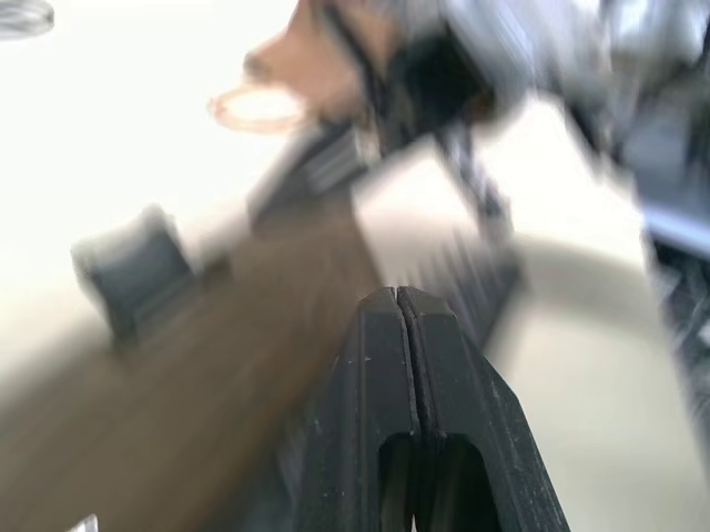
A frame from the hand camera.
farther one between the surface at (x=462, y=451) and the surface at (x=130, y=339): the surface at (x=130, y=339)
